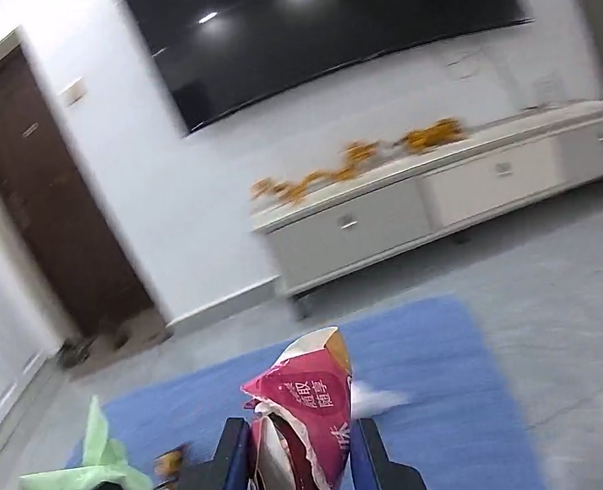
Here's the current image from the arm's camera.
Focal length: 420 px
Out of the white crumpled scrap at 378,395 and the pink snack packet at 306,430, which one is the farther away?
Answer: The white crumpled scrap.
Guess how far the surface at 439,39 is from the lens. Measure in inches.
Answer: 60.2 inches.
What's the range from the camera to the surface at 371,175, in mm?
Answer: 1544 millimeters.
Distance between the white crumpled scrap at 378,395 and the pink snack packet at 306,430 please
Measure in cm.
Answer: 28.1 centimeters.
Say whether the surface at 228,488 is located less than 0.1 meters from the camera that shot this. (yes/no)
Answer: Yes.
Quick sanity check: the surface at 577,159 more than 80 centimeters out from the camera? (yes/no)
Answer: Yes.
